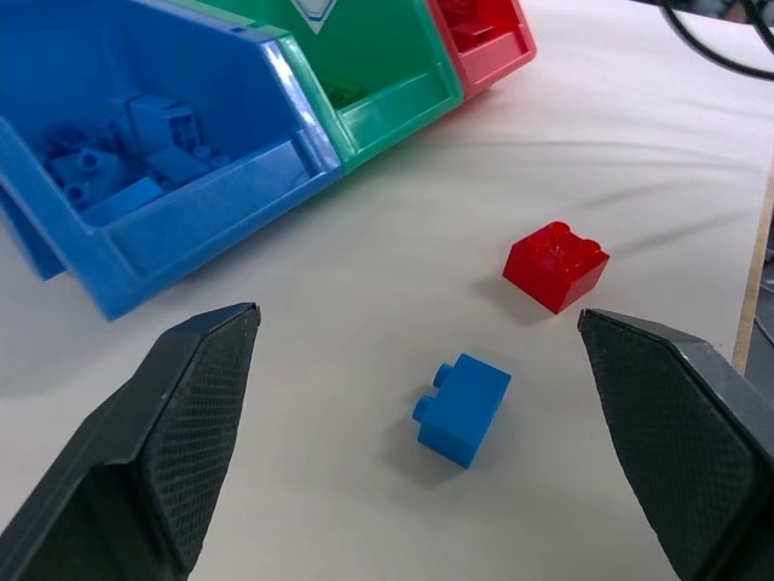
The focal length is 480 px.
What's the blue block @ 455,418's width, in cm?
Looks like 2.0 centimeters.

Test: the red block @ 554,265 width greater than 2 centimeters?
yes

Depth comparison between the red block @ 554,265 and the blue block @ 455,418: which is farther?
the red block

Determine the length of the blue block @ 455,418. Measure in cm.
3.6 centimeters or so.

Can you tell how far the blue bin is from the camera, in cm?
The depth is 26.3 centimeters.

